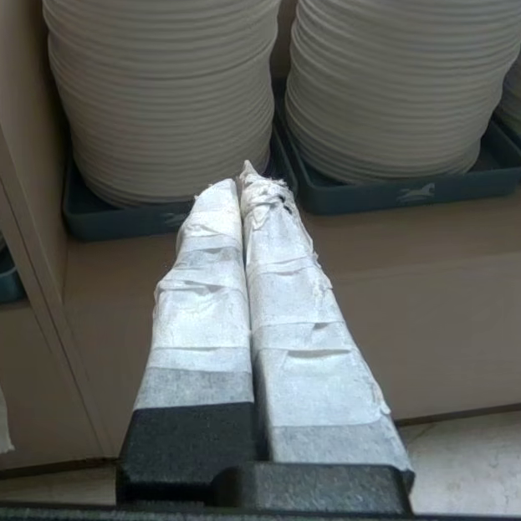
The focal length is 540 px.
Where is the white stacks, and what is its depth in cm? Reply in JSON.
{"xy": [167, 61], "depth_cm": 48.7}
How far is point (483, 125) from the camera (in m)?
0.601
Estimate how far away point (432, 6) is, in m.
0.483
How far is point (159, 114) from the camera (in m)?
0.524
